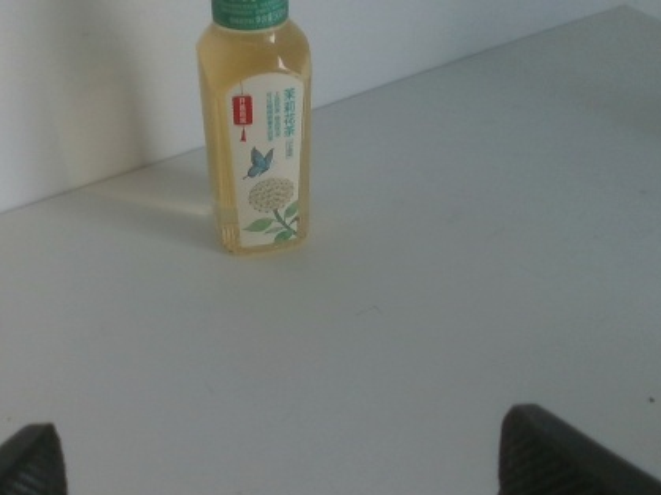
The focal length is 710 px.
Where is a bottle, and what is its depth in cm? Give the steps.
Location: (253, 49)
Endpoints: (204, 126), (308, 126)
Size in pixels = 308 - 204 = 104 px
Actual size ~ 6.0 cm
Distance from the camera = focal length * actual size / size in pixels = 710 * 6.0 / 104 = 41.0 cm
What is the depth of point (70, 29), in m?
0.453
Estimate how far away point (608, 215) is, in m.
0.489
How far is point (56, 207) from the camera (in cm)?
51.8
